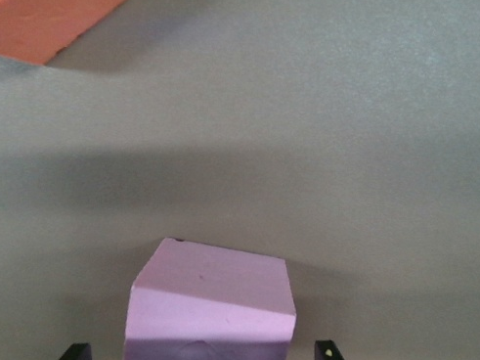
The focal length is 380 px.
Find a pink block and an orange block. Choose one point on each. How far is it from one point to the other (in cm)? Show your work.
Pink block: pixel (212, 315), depth: about 14.1 cm
Orange block: pixel (17, 16), depth: about 13.7 cm
Offset in the image plane: about 13.2 cm
Depth offset = 14.1 - 13.7 = 0.4 cm
Total distance = sqrt(offset in the image plane^2 + depth offset^2) = sqrt(13.2^2 + 0.4^2) = 13.2 cm
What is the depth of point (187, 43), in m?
0.175
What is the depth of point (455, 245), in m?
0.186
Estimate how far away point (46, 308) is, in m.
0.214
